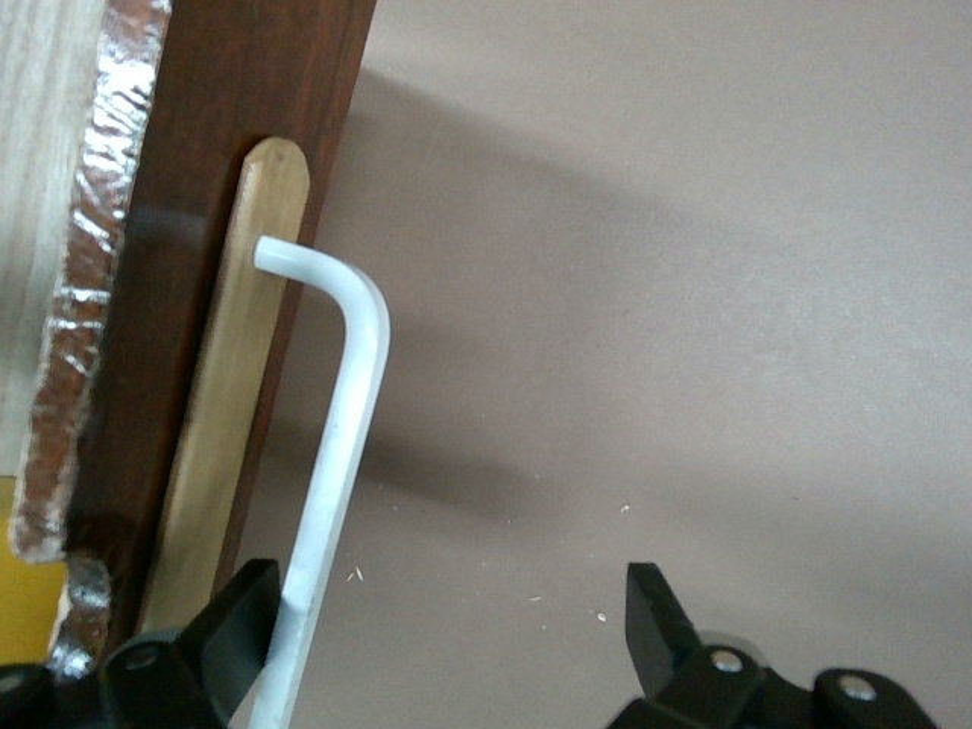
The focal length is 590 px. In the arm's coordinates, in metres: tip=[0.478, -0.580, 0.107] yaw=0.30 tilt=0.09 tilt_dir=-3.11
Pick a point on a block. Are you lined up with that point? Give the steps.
Block: at (23, 585)
Spot straight below the gripper: (491, 488)
Error right in the picture ≈ -0.120 m
Error up in the picture ≈ 0.005 m, after correcting for the viewing angle (in raw pixels, the point is below the landing spot)
Picture right, in the arm's axes = (cos(yaw), sin(yaw)) = (cos(0.30), sin(0.30)) = (0.955, 0.296)
Picture up, in the arm's axes = (-sin(yaw), cos(yaw)) = (-0.296, 0.955)
Move = error right × picture right + error up × picture up = -0.120 × (0.955, 0.296) + 0.005 × (-0.296, 0.955) = (-0.116, -0.031) m
Target = tip + move = (0.478, -0.580) + (-0.116, -0.031) = (0.362, -0.611) m
Distance to move = √((-0.116)² + (-0.031)²) = 0.120 m
Lined up (within 0.02 m)? 0.120 ≥ 0.02, so no
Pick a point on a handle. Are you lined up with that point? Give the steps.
Handle: at (342, 441)
Spot straight below the gripper: (491, 488)
Error right in the picture ≈ -0.017 m
Error up in the picture ≈ 0.049 m
Picture right, in the arm's axes = (cos(yaw), sin(yaw)) = (cos(0.30), sin(0.30)) = (0.955, 0.296)
Picture up, in the arm's axes = (-sin(yaw), cos(yaw)) = (-0.296, 0.955)
Move = error right × picture right + error up × picture up = -0.017 × (0.955, 0.296) + 0.049 × (-0.296, 0.955) = (-0.031, 0.042) m
Target = tip + move = (0.478, -0.580) + (-0.031, 0.042) = (0.447, -0.538) m
Distance to move = √((-0.031)² + 0.042²) = 0.052 m
Lined up (within 0.02 m)? 0.052 ≥ 0.02, so no
